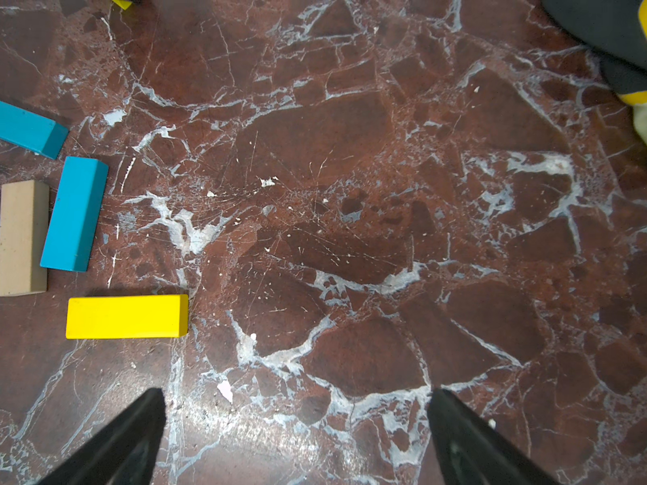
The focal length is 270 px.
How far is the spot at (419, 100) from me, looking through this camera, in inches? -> 9.8 inches
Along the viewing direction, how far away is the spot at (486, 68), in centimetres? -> 25.5 centimetres
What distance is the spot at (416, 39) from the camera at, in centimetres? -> 25.7 centimetres
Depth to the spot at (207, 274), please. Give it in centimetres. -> 21.9 centimetres
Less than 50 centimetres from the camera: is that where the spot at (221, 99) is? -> yes
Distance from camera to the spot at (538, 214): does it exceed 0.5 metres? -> no
